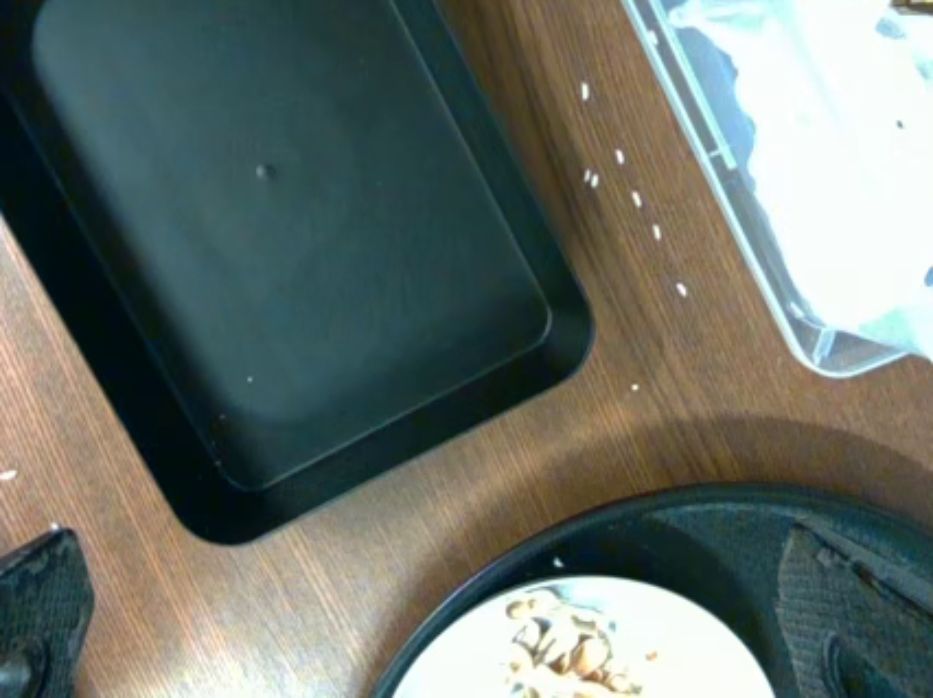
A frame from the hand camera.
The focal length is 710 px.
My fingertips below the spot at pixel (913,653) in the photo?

No.

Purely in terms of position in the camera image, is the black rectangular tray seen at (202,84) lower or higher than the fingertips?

The black rectangular tray seen at (202,84) is higher in the camera image.

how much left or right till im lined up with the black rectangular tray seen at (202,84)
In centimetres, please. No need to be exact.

Estimate: 10 cm to the left.

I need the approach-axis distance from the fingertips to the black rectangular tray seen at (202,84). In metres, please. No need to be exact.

0.25 m more.

